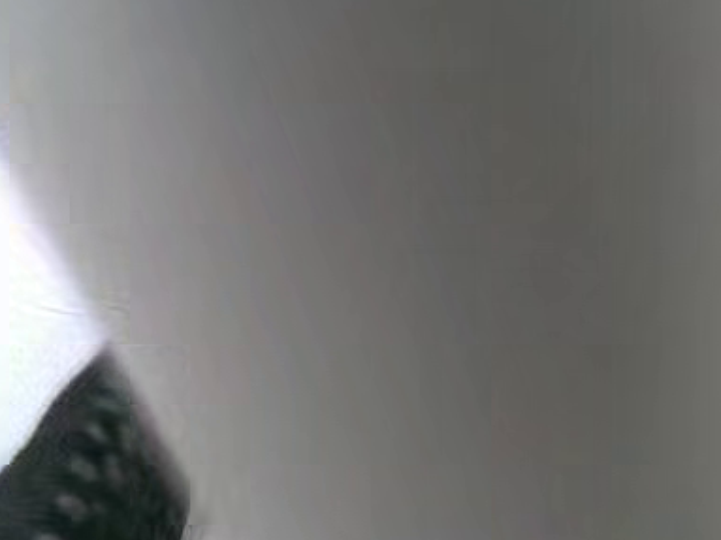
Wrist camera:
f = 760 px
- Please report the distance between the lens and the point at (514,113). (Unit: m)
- 0.039 meters.
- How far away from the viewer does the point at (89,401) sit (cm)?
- 6.7 centimeters.
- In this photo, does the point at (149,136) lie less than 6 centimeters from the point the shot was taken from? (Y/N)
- Y.
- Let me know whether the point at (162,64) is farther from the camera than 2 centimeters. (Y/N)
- Y.
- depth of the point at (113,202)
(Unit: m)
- 0.046 meters.
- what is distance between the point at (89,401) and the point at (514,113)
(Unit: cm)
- 4.7 centimeters.
